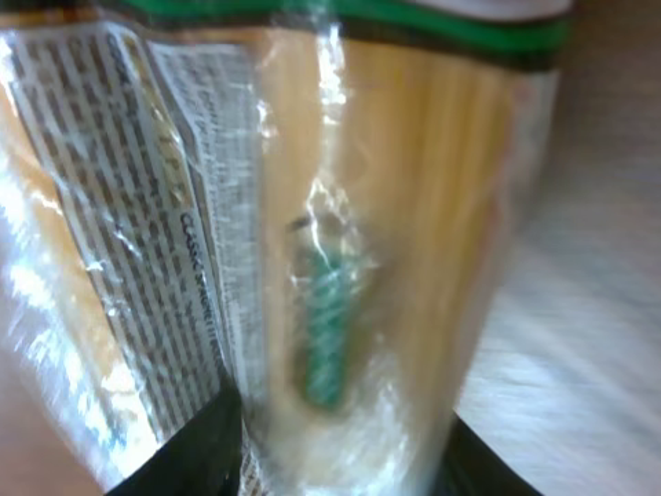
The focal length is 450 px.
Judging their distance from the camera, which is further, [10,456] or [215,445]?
[10,456]

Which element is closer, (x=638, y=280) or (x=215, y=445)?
(x=215, y=445)

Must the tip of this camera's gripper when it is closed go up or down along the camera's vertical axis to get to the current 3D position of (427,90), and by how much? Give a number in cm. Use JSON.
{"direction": "up", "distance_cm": 6.3}

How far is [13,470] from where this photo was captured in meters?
0.215

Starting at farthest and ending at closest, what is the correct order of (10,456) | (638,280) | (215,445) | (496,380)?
(10,456) > (496,380) > (638,280) > (215,445)

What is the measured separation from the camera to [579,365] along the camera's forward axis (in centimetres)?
10.5

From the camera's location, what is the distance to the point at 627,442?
0.112m

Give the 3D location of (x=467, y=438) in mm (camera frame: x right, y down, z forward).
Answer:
(21, 30, 70)

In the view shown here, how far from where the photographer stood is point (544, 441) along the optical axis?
0.119 m

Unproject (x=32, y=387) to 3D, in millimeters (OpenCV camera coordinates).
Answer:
(-118, 55, 173)

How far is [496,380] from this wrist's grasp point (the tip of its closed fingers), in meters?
0.047

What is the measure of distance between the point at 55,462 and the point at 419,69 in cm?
22.5

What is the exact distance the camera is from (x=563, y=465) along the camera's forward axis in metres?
0.121

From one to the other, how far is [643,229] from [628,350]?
30mm

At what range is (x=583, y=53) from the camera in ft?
0.246

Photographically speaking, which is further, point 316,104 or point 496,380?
point 496,380

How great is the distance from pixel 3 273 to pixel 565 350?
0.171 m

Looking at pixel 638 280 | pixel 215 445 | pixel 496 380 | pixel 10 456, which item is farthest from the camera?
pixel 10 456

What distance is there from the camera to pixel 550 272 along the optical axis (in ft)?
0.313

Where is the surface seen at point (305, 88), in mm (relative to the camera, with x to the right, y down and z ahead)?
(-5, -31, 86)

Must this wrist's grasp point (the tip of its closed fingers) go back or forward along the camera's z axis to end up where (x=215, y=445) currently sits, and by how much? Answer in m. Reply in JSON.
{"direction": "back", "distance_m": 0.024}

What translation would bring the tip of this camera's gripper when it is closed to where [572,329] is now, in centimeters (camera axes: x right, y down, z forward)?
(5.6, -1.6, 0.6)

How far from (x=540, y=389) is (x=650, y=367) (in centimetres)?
2.4

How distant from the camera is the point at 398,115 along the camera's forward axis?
0.270 ft

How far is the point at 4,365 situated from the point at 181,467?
154mm

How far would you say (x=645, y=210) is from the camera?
0.278 ft
